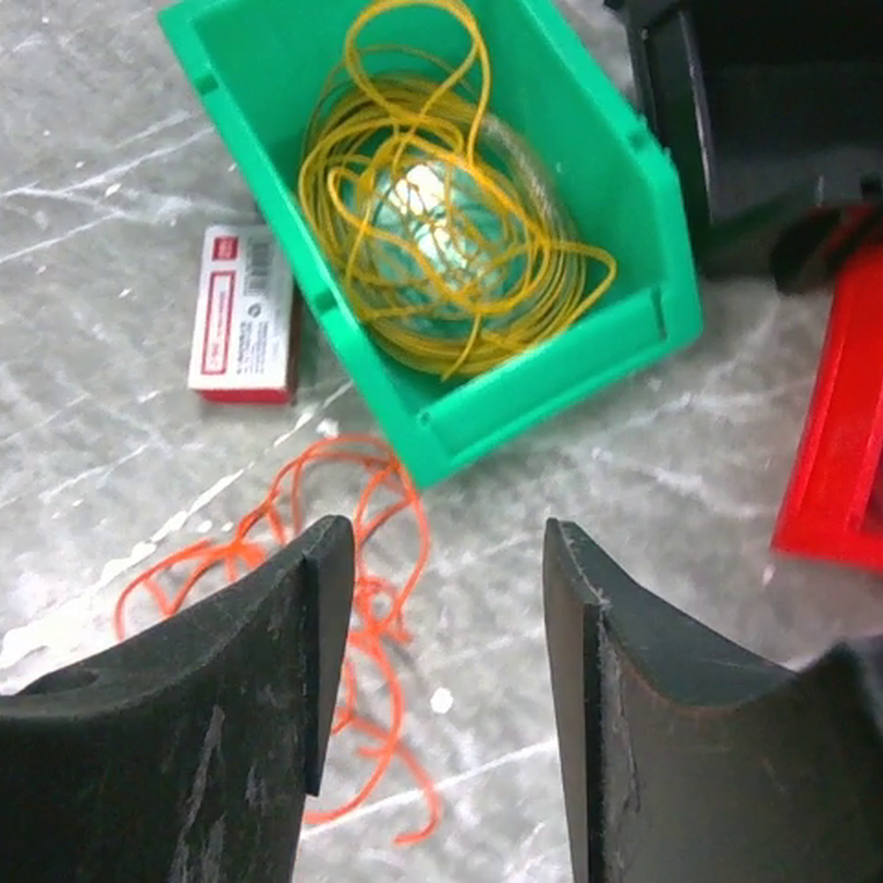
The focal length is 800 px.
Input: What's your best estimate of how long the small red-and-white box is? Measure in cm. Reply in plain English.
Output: Around 7.1 centimeters long.
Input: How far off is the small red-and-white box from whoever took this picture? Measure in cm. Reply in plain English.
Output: The camera is 30.9 centimeters from the small red-and-white box.
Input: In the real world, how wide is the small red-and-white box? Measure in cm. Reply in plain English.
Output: Looks like 3.9 centimeters.
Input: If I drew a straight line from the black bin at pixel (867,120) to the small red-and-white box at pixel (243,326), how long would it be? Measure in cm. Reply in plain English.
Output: The distance is about 27.8 centimeters.
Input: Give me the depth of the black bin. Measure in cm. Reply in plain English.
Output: 34.3 centimeters.
